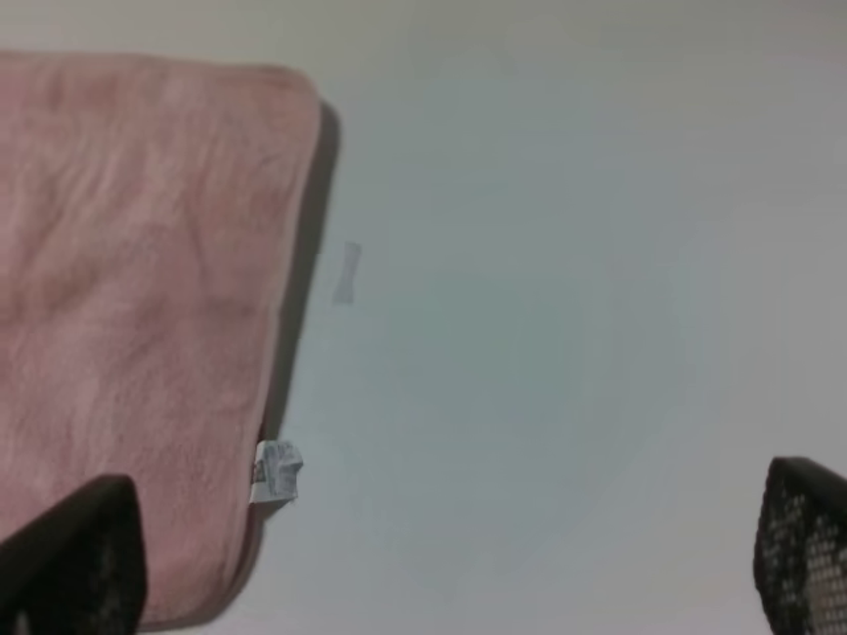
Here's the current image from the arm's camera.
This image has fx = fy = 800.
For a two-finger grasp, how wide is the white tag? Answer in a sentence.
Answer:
Edge to edge, the white tag spans 0.021 metres.
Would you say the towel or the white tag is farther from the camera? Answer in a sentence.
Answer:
Checking the towel against the white tag, the farther from the camera turns out to be the towel.
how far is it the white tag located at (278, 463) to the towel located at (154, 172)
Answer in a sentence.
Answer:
The direct distance between the white tag located at (278, 463) and the towel located at (154, 172) works out to 0.180 metres.
